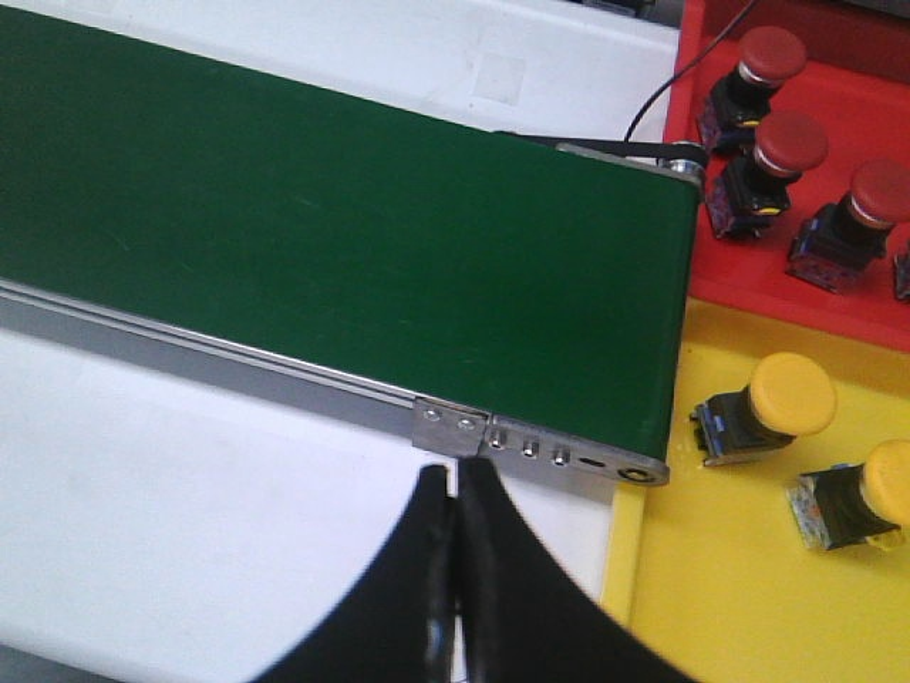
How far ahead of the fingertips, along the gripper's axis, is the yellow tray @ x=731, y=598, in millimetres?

The yellow tray @ x=731, y=598 is 177 mm ahead.

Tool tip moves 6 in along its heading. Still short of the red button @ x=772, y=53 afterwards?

yes

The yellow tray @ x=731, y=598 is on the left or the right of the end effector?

That's right.

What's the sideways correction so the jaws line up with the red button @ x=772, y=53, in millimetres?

174 mm right, approximately.

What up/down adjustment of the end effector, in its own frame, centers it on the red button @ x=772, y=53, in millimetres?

It's 75 mm up.

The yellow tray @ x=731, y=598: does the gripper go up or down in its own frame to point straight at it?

You'd move down.

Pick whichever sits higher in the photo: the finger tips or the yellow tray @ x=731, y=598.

In the photo, the finger tips appear higher than the yellow tray @ x=731, y=598.

